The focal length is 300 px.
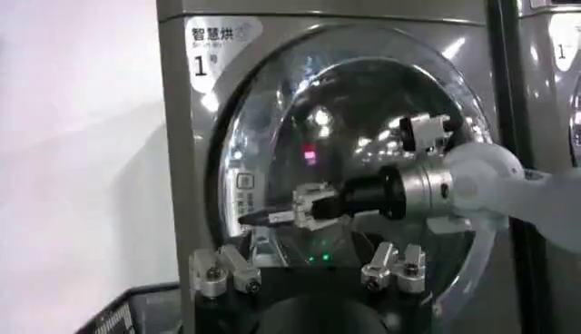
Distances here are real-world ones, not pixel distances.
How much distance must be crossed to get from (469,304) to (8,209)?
4.855 ft

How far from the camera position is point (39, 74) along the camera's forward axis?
1.132 m

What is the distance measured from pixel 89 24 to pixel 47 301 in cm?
107.3

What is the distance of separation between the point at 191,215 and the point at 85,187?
92.8cm

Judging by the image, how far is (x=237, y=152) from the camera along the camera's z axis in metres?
0.483

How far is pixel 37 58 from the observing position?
1132mm

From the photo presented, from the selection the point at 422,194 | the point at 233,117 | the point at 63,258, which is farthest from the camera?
the point at 63,258

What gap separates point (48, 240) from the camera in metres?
1.115

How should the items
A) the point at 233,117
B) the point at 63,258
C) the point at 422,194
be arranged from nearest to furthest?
the point at 422,194, the point at 233,117, the point at 63,258

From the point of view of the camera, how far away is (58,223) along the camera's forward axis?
3.695 feet

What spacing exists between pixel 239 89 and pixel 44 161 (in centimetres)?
107.0

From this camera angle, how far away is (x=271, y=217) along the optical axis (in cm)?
34.4

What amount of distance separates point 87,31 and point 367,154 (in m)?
1.254

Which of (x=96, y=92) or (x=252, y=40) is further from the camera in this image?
(x=96, y=92)

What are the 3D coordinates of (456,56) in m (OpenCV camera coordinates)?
(0.341, -0.236, 0.614)

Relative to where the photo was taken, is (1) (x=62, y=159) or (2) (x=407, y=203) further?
(1) (x=62, y=159)

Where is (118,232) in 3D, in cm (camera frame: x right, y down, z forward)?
(-68.2, 24.5, 117.5)

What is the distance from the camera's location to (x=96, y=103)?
1180 mm

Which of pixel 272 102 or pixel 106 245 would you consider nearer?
pixel 272 102

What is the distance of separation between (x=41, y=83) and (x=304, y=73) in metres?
1.169

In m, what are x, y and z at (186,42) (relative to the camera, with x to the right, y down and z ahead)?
(-0.166, -0.204, 0.472)

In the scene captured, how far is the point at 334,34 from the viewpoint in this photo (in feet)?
1.722

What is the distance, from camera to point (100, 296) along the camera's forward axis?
45.13 inches
